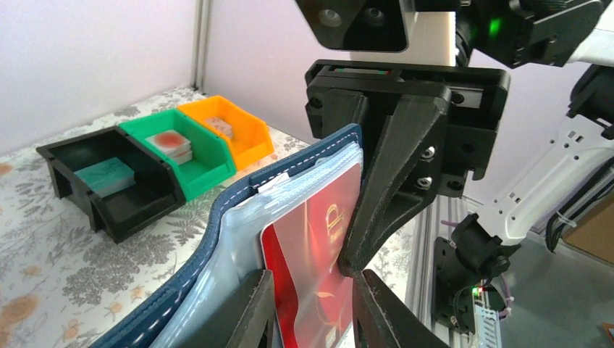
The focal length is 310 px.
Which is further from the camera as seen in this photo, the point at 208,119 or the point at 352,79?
the point at 208,119

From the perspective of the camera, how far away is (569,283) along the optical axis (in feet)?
2.174

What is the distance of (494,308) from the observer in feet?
1.808

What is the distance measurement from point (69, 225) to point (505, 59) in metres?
0.564

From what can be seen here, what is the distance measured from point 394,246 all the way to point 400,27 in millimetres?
549

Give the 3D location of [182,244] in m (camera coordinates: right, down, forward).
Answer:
(-0.196, 0.111, 0.484)

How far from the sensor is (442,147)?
14.7 centimetres

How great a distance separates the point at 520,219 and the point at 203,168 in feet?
1.809

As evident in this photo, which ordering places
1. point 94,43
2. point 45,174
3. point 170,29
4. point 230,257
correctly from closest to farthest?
point 230,257 < point 45,174 < point 94,43 < point 170,29

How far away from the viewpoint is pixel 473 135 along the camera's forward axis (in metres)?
0.149

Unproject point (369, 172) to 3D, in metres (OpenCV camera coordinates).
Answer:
(0.026, 0.000, 0.132)

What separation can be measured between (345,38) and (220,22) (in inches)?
31.34

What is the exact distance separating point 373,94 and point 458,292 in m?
0.510

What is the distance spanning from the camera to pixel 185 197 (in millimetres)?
516

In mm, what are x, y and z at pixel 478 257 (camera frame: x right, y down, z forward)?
(266, 130, 484)

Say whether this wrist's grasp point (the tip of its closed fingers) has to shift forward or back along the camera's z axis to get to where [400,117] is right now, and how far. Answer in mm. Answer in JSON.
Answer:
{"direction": "forward", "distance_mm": 40}

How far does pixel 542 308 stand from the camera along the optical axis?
1.920 ft

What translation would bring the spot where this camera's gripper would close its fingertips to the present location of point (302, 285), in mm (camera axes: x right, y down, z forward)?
(-4, 4, 12)

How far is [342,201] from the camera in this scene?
11.9 centimetres

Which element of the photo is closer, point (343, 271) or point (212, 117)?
point (343, 271)

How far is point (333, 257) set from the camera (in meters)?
0.121

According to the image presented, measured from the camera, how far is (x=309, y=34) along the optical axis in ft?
2.463

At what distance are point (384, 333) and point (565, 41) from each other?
0.230 m

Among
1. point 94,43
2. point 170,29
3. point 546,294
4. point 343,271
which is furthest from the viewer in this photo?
point 170,29

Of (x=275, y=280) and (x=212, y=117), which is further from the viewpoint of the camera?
(x=212, y=117)

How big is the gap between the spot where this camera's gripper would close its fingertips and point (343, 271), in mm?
35

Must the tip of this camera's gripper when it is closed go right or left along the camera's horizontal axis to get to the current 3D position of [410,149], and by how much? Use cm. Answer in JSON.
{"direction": "right", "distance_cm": 4.0}
